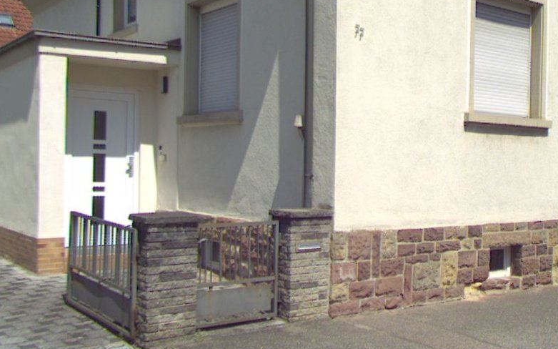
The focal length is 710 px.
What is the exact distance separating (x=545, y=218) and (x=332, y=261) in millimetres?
3240

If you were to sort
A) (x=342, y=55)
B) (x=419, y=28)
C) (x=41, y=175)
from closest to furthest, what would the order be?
(x=342, y=55) → (x=419, y=28) → (x=41, y=175)

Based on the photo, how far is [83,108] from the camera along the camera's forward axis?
369 inches

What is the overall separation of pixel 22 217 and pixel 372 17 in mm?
4953

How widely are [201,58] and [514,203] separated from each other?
421 cm

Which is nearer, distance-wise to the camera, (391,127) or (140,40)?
(391,127)

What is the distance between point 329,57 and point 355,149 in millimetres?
855

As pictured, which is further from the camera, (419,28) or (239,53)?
(239,53)

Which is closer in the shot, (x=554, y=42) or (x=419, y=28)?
(x=419, y=28)

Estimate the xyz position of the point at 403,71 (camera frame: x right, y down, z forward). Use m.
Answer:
(1.24, -0.99, 6.94)

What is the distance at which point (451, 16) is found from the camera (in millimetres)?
7276

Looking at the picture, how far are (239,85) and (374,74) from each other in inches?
70.3

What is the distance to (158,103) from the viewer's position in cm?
972

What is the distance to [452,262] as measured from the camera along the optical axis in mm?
7295

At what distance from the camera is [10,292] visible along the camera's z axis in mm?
7408

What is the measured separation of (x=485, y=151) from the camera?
764 cm

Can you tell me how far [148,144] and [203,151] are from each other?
1310 mm

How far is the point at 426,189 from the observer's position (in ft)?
23.5

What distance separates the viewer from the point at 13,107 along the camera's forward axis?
9.35m

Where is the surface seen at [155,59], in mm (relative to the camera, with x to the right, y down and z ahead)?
(-1496, -1369, 9042)

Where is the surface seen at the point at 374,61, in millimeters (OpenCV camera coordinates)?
(922, -1042, 6726)

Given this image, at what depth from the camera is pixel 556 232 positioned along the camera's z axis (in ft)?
27.4

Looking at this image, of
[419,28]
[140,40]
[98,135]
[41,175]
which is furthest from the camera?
[140,40]
